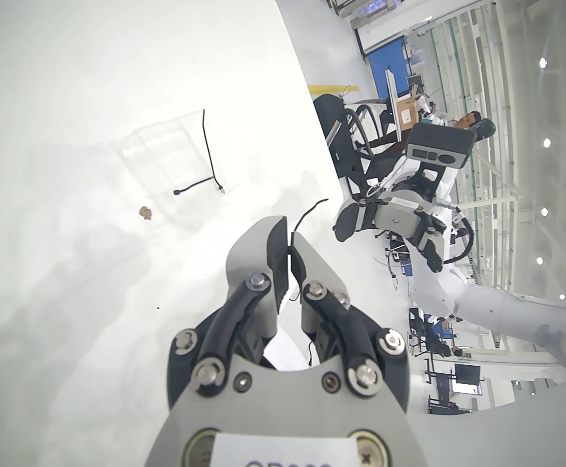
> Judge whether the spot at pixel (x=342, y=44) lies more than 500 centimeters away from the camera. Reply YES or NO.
NO
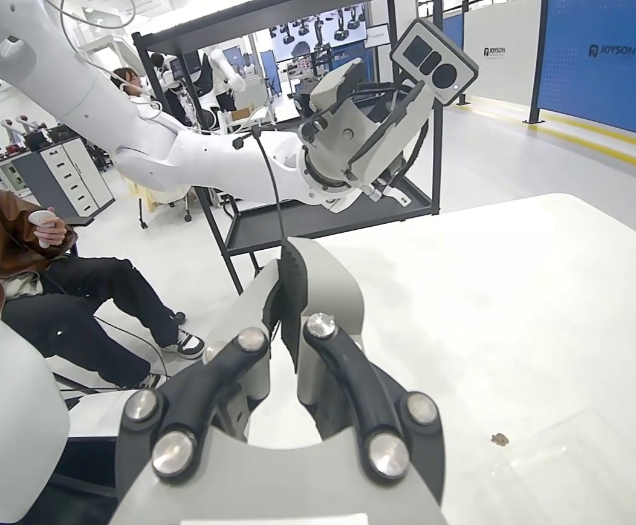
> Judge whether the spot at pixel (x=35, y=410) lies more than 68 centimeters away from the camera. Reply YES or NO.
NO
